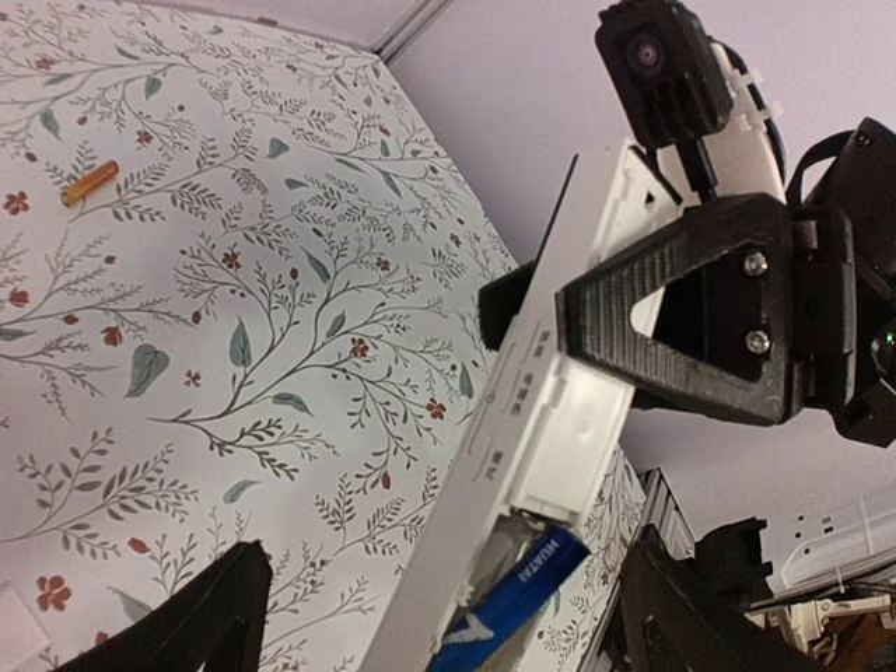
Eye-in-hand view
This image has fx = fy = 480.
How big a vertical shift, in the tool frame, aims the gripper at the orange battery at 76,192? Measure in cm. Positive means up.
+7.0
I want to know how far the blue battery at 521,594 is from the camera. Measure in cm.
8.4
In which direction and by how much should the end effector translate sideways to align with the blue battery at 521,594? Measure in cm. Positive means right.
+1.5
Tell me the along-axis distance from the gripper's tips to the orange battery at 76,192. Measure in cm.
15.9
Is the orange battery at 76,192 left or right of the gripper, and by how much? Measure in cm. Count right as positive.
-20.9
